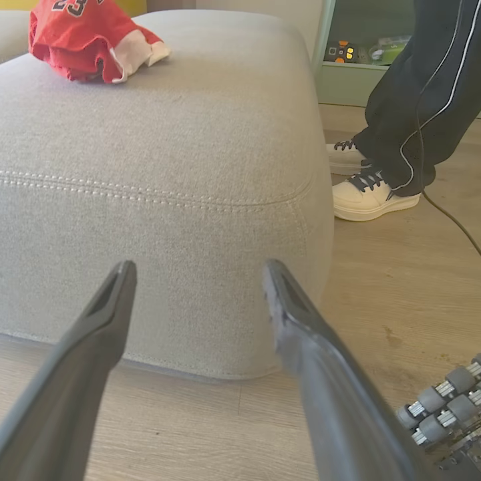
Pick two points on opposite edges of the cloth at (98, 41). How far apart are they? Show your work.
Actual span ~ 16.5 cm
Edges: (29, 41), (162, 41)
Apparent span = 162 - 29 = 133 px
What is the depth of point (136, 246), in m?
0.285
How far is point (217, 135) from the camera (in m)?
0.311
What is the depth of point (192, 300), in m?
0.302
